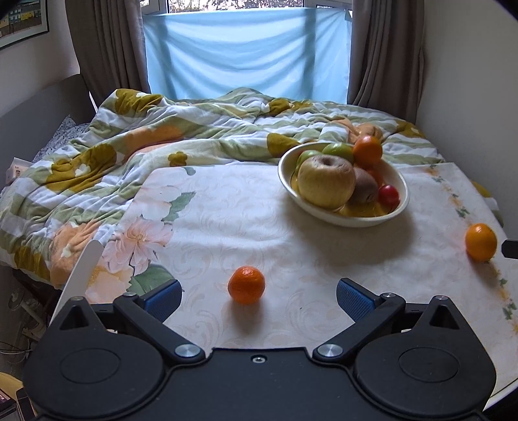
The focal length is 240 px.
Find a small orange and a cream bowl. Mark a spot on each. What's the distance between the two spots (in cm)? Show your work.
Small orange: at (247, 284), depth ≈ 21.3 cm
Cream bowl: at (392, 177), depth ≈ 33.5 cm
Gap in the image plane ≈ 25.7 cm
Depth gap = 33.5 − 21.3 = 12.2 cm
Total distance = √(gap in the image plane² + depth gap²) = √(25.7² + 12.2²) = 28.4 cm
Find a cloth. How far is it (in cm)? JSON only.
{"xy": [394, 41], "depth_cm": 90.1}
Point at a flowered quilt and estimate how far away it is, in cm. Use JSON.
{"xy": [73, 198], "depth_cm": 64.6}
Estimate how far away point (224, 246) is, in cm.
28.0
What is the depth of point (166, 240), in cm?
28.8
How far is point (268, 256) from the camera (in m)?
0.268
